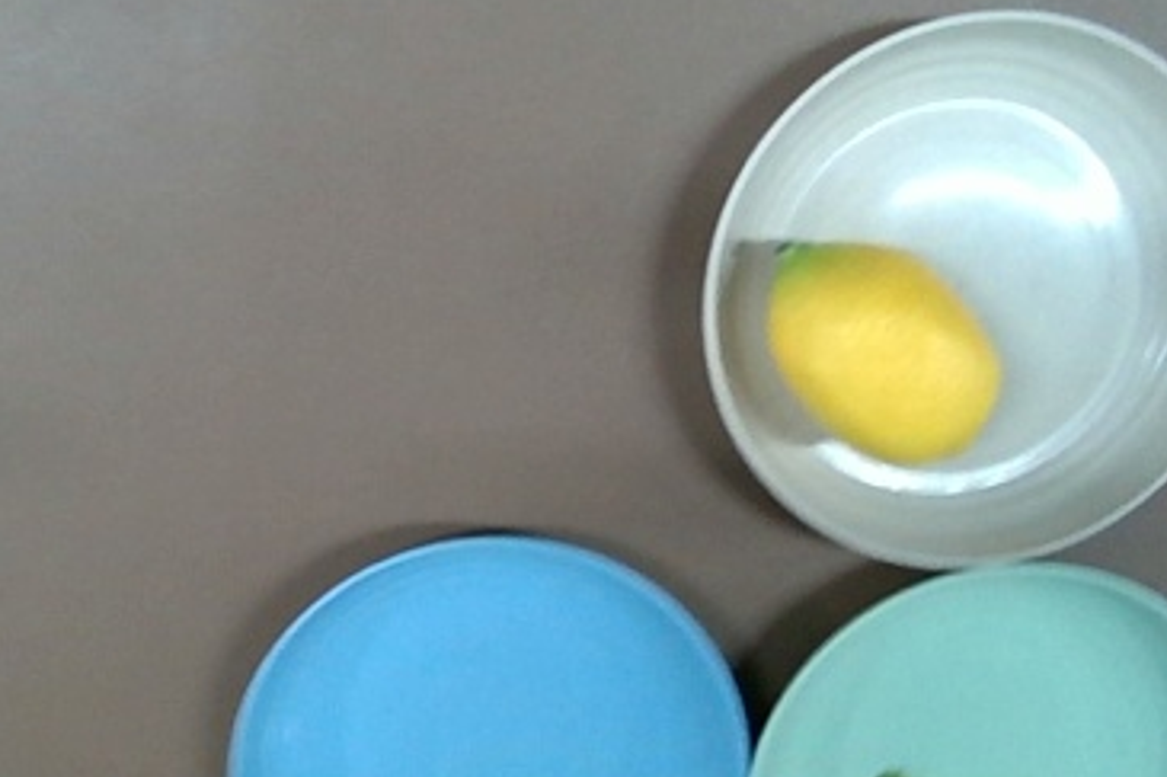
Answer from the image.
Query: After mirroring the image left-to-right, is the mint green plate @ <1056, 689> on the left or right side? Format: JSON
Result: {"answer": "left"}
Query: Suppose a fan blew on the lemon from the side that faces away from the centre of the picture. Which way would it get pushed, left or right? Format: JSON
Result: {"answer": "left"}
